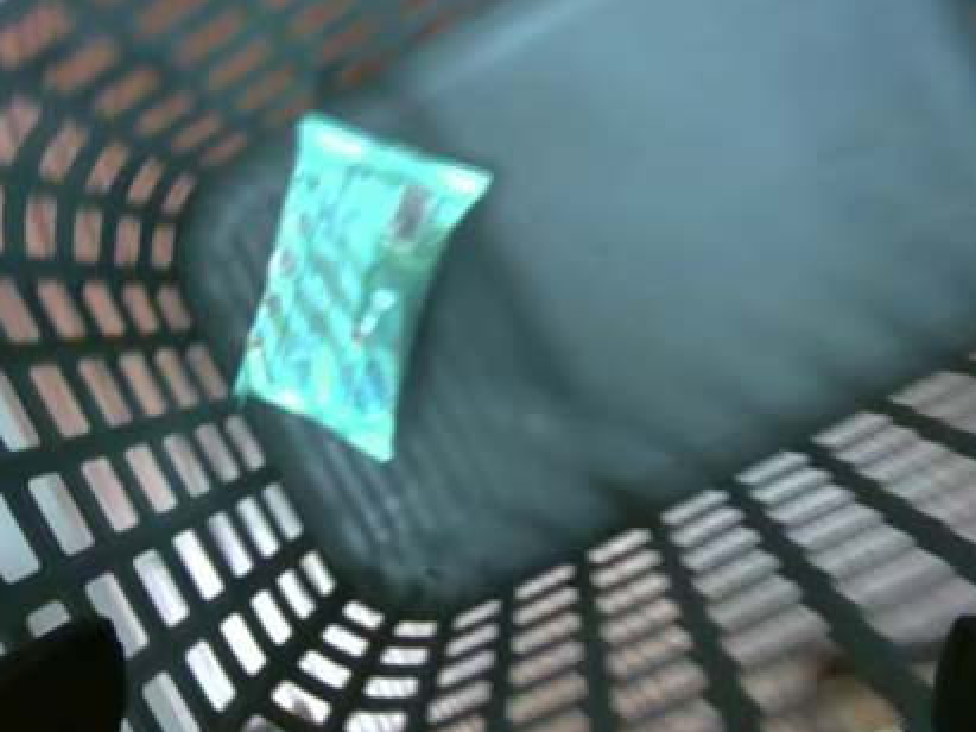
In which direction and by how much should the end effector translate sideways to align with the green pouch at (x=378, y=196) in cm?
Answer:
6 centimetres to the left.
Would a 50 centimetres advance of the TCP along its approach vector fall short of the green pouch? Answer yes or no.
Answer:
No.
